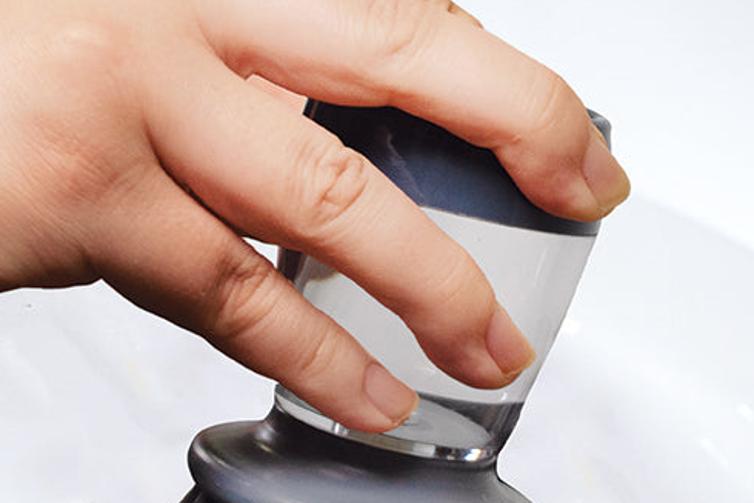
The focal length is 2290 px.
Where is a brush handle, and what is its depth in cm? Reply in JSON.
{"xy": [490, 239], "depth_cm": 38.5}
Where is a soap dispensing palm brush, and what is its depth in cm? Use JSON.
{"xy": [411, 477], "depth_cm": 40.2}
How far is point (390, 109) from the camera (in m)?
0.381
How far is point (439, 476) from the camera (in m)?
0.405
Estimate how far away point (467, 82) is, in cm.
37.0
